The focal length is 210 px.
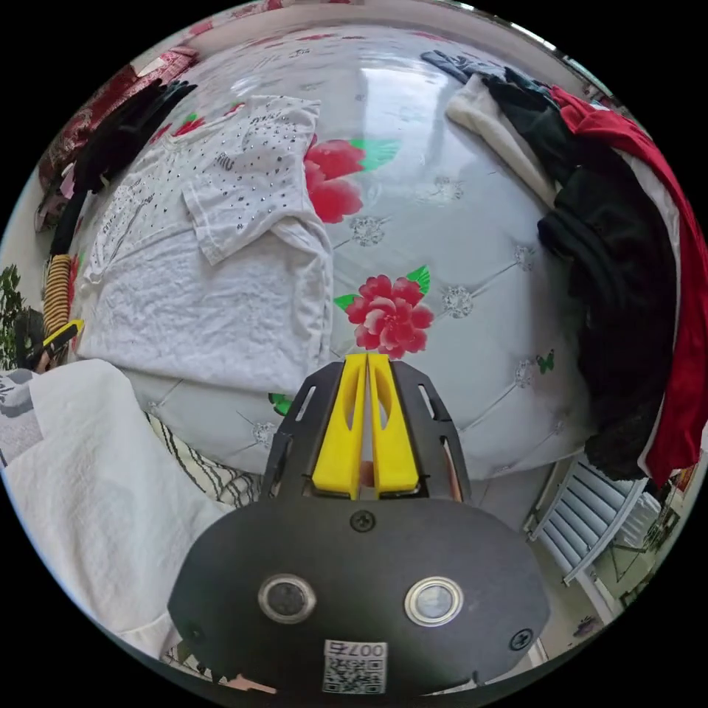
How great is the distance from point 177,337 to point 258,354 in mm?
131

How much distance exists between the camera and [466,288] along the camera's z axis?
203 mm

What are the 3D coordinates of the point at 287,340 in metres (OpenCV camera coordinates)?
(-0.072, -0.021, 0.212)

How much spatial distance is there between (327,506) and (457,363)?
208 millimetres

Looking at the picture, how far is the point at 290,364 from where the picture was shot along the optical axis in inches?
8.43

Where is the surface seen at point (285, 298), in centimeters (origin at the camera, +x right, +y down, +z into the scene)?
(-7.4, -6.6, 20.7)

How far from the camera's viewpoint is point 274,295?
207 mm

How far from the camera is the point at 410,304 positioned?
0.677 ft

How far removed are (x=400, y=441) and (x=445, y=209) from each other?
257 mm

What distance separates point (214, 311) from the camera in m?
0.207

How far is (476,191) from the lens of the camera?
0.187 m

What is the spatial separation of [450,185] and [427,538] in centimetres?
32.0

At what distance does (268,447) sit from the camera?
0.227 meters

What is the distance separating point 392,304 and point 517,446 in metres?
0.262

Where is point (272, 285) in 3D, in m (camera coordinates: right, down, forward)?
(-0.090, -0.082, 0.206)

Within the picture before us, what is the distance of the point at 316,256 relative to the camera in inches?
7.72

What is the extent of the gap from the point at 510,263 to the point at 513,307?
0.057 meters

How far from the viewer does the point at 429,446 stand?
6.7cm
